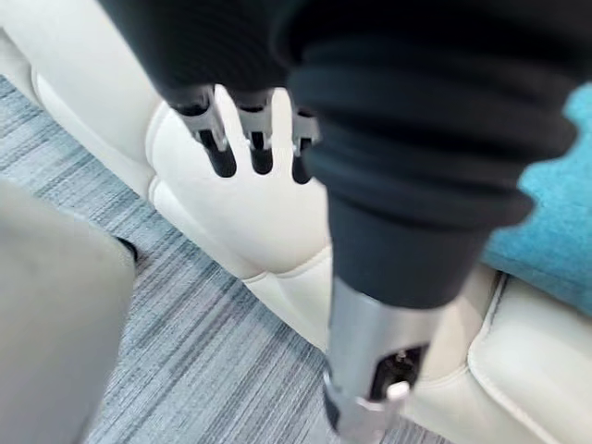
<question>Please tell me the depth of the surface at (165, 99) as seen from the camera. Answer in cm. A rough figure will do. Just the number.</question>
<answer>9</answer>
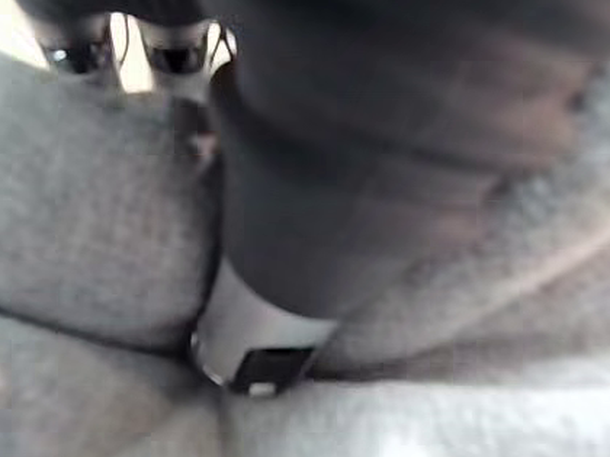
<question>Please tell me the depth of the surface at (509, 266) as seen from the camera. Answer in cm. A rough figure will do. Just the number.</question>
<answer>7</answer>
